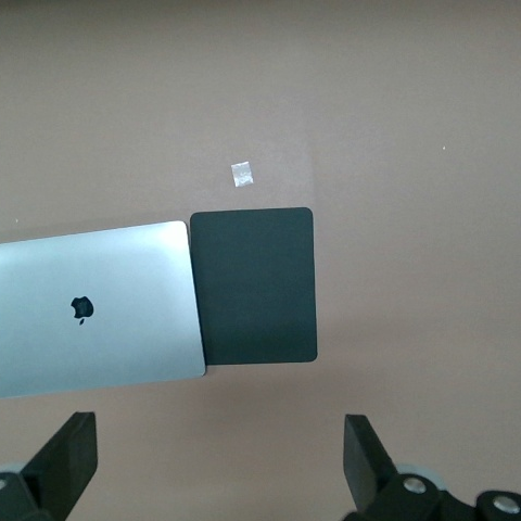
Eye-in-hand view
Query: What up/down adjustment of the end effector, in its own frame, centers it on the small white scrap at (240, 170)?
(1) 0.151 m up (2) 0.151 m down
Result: 1
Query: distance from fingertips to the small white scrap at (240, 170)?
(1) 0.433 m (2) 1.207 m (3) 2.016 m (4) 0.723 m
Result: 1
